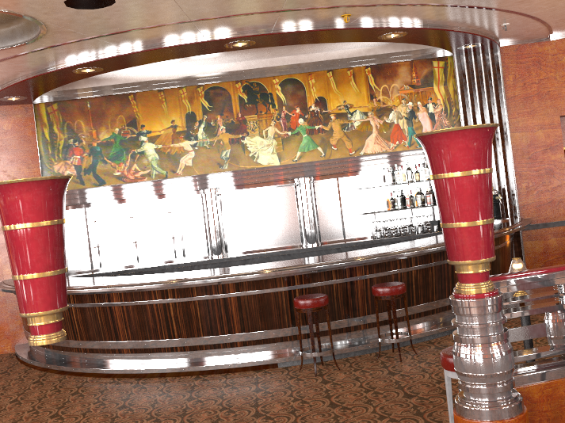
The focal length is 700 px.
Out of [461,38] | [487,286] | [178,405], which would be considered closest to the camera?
[487,286]

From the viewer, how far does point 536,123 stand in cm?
1024

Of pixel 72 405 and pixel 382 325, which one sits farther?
pixel 382 325

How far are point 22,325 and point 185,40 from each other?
5.09 meters

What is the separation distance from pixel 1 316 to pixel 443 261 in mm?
6234

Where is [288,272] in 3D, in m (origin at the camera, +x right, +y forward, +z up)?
(0.06, 7.24, -0.63)

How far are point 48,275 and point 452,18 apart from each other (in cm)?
638

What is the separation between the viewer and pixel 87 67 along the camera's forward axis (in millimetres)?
8139

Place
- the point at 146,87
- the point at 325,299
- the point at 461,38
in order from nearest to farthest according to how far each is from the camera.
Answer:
1. the point at 325,299
2. the point at 461,38
3. the point at 146,87

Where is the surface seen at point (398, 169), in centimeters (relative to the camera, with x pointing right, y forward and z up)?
(176, 1067, 65)

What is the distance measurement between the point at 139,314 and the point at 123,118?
3.67 meters

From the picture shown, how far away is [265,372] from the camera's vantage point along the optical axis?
7296 mm

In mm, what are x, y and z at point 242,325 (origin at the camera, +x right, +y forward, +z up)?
(-424, 7558, -1223)

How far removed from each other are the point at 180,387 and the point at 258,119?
460cm

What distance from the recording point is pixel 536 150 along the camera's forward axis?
10.2m

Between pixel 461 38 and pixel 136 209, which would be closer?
pixel 461 38

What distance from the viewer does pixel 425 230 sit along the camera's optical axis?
1058cm

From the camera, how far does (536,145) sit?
1024 centimetres

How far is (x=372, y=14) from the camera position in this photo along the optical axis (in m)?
7.49

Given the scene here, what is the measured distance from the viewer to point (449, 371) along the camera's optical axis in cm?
419

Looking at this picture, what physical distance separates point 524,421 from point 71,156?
8461 millimetres

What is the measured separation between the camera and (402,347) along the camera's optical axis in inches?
303

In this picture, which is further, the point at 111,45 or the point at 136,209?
the point at 136,209
